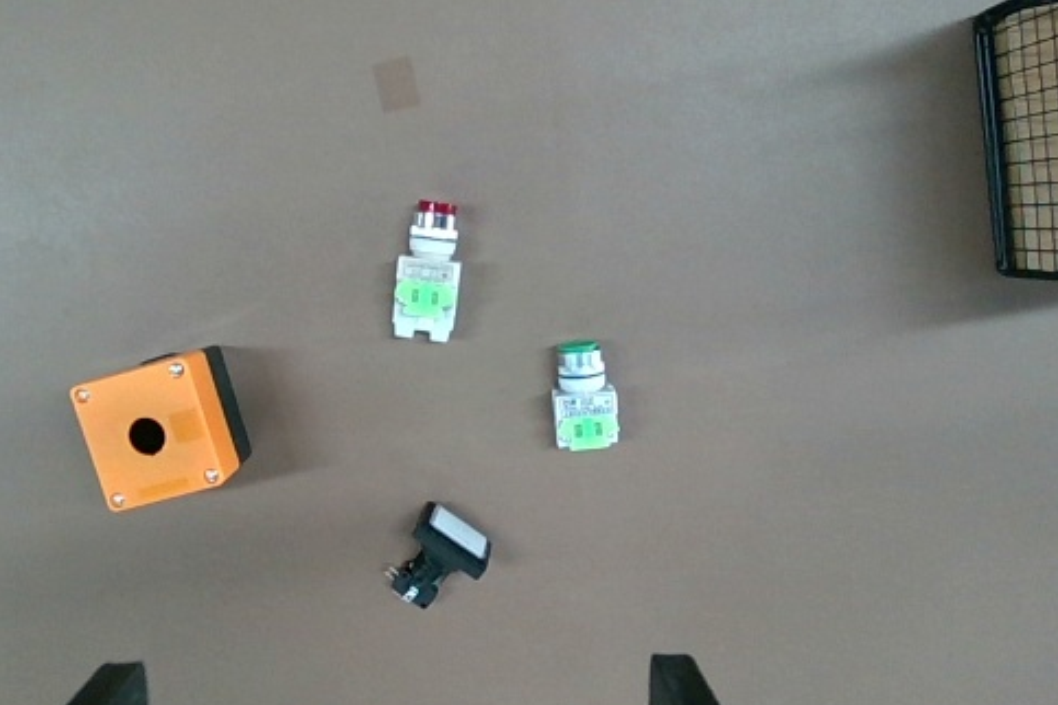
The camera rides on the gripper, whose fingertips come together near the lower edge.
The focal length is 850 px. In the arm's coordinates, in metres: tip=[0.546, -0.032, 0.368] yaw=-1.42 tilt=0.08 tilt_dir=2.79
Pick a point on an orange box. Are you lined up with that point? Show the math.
Orange box: at (161, 423)
Going straight down, the gripper lands at: (464, 363)
Gap right in the picture ≈ -0.170 m
Gap up in the picture ≈ -0.021 m
Picture right, in the arm's axes = (cos(yaw), sin(yaw)) = (cos(-1.42), sin(-1.42)) = (0.150, -0.989)
Picture up, in the arm's axes = (-sin(yaw), cos(yaw)) = (0.989, 0.150)
Move = gap right × picture right + gap up × picture up = -0.170 × (0.150, -0.989) + (-0.021) × (0.989, 0.150) = (-0.046, 0.165) m
Target = tip + move = (0.546, -0.032) + (-0.046, 0.165) = (0.500, 0.133) m
Length of the move = √((-0.046)² + 0.165²) = 0.171 m
Lined up (within 0.02 m)? 0.171 ≥ 0.02, so no
